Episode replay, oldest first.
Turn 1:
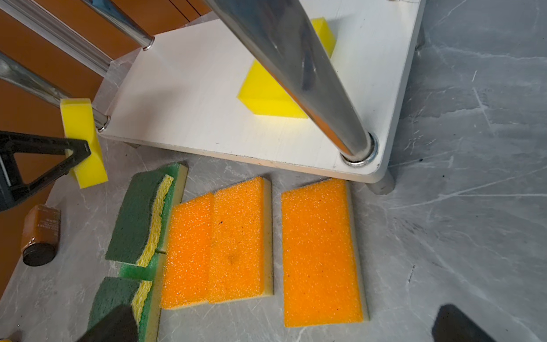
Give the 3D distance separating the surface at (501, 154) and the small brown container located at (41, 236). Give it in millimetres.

Roughly 699 mm in a straight line.

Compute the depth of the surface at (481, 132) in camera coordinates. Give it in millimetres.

241 mm from the camera.

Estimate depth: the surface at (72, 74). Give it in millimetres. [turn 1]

It's about 807 mm away.

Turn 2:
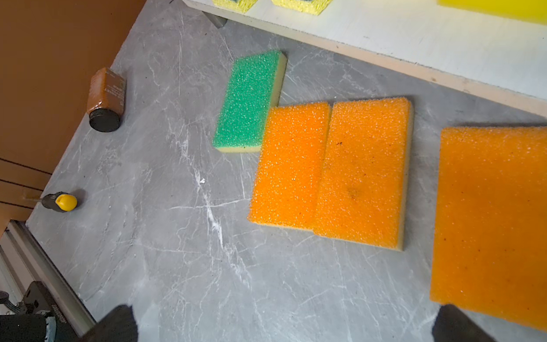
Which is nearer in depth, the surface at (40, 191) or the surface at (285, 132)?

Closer: the surface at (285, 132)

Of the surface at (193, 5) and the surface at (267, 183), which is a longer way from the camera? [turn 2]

The surface at (193, 5) is further away.

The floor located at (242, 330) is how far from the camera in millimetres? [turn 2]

Close to 279 mm.

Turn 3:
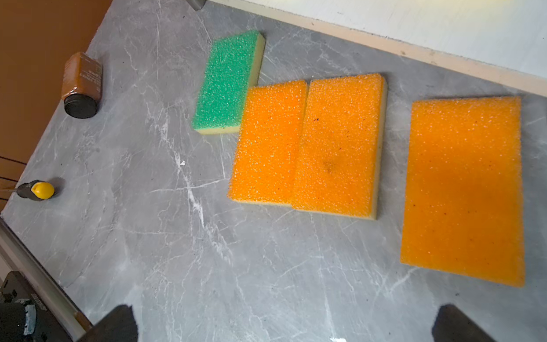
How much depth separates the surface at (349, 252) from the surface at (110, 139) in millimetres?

I'd say 224 mm.

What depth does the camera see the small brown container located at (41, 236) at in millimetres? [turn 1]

About 565 mm.

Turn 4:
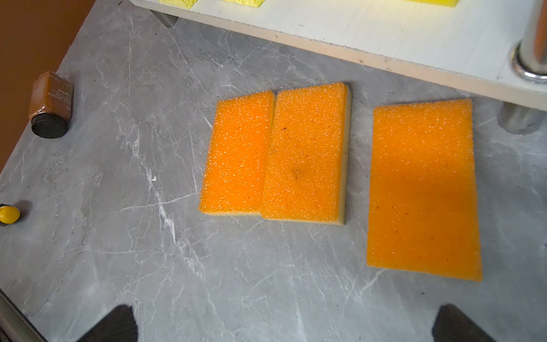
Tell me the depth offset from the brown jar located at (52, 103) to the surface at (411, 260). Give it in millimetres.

My estimate is -295 mm.

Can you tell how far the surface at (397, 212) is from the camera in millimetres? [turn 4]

Its depth is about 204 mm.

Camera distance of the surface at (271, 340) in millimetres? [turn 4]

I'd say 241 mm.

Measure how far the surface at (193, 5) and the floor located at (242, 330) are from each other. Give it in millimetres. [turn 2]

Roughly 378 mm in a straight line.

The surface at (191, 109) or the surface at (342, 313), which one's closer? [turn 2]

It's the surface at (342, 313).

